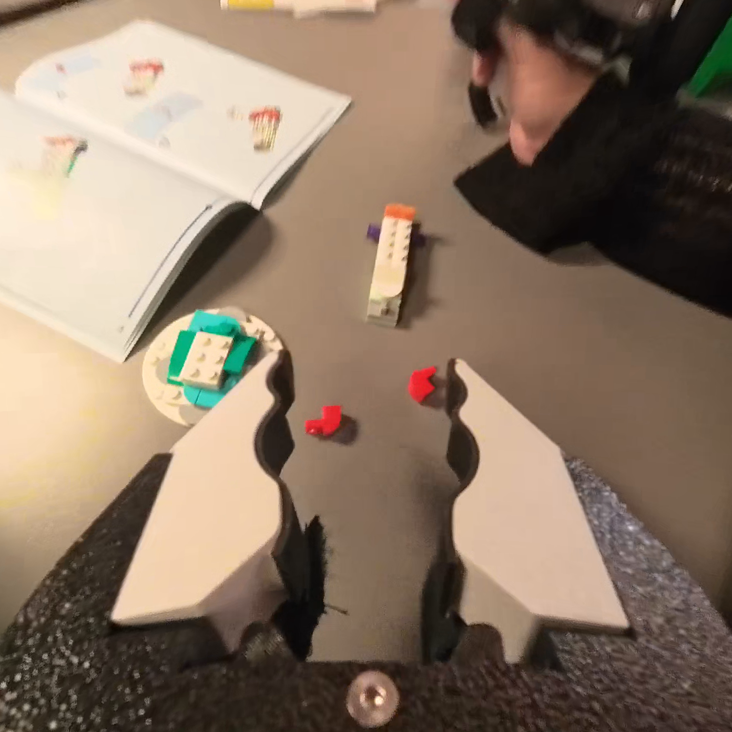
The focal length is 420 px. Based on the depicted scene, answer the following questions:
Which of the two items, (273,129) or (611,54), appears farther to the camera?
(273,129)

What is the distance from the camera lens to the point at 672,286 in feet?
0.85

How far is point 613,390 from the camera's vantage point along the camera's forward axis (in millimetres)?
220

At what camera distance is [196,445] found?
93mm

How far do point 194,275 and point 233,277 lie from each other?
0.02 meters

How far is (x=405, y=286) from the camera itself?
241mm

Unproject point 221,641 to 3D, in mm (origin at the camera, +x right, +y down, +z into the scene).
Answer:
(-22, 42, 61)

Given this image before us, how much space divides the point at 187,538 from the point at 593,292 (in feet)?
0.84

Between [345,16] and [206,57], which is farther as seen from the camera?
[345,16]

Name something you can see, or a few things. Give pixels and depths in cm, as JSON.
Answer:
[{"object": "round white plate", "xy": [169, 394], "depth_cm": 18.5}, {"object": "long white brick assembly", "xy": [389, 266], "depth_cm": 22.8}, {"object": "open instruction booklet", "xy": [71, 173], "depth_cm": 21.9}, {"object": "grey table", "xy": [0, 418], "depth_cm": 18.0}]

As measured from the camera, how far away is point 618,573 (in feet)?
0.21

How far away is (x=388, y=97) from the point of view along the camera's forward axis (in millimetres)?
331

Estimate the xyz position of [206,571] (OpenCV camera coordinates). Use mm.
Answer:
(-26, 33, 65)

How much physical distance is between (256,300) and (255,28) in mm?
265

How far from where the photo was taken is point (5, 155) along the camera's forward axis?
21.9 centimetres

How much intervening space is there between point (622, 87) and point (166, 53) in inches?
11.84

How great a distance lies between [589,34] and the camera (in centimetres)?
22.1

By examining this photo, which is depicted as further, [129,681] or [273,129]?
[273,129]
